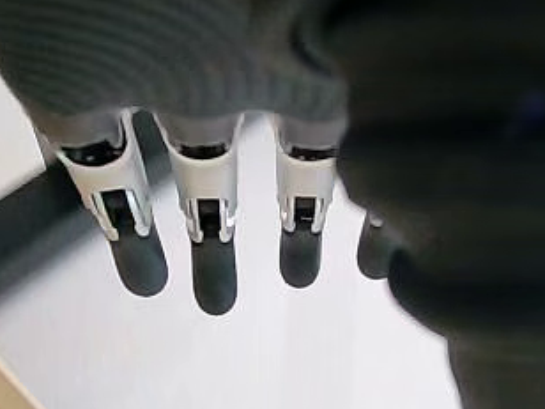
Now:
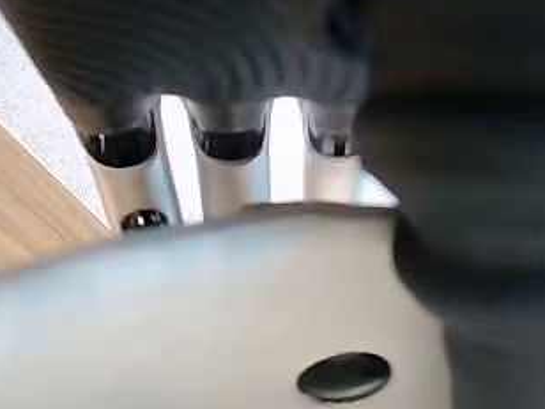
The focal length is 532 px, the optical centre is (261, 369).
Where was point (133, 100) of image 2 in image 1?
on the gripper
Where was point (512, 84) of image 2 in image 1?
on the gripper
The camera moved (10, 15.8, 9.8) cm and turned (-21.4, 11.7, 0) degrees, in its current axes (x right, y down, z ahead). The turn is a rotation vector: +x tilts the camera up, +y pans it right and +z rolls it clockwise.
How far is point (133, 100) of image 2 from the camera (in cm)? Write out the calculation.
In image 1: it moves with the camera, so can't triangulate
Estimated depth: about 7.3 cm
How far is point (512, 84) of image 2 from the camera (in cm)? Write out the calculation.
In image 1: it moves with the camera, so can't triangulate
Estimated depth: about 4.0 cm
